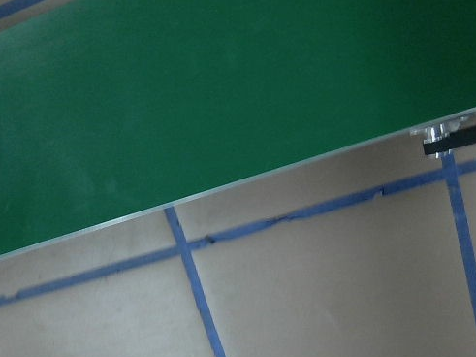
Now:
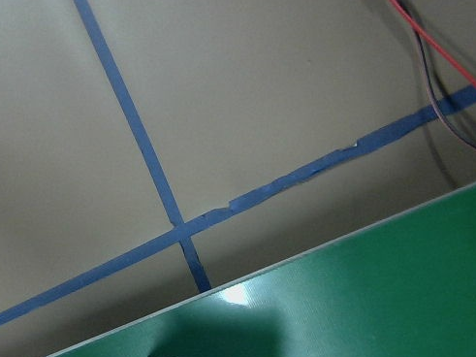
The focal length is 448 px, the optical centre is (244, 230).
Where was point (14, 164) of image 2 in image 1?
out of view
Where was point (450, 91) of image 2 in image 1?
out of view
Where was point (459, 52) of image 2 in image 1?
out of view
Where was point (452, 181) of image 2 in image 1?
out of view
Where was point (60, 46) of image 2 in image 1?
out of view
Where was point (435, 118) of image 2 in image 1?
out of view
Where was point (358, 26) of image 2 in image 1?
out of view
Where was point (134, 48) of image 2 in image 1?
out of view
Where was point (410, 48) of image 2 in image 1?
out of view
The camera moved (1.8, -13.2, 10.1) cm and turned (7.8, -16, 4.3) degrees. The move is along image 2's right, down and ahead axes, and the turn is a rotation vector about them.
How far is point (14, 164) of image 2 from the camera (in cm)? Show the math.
Same point in image 1: out of view, so can't triangulate
Depth by eye ≈ 36.8 cm
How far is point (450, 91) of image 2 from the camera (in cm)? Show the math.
Same point in image 1: out of view, so can't triangulate
Depth by eye ≈ 24.4 cm
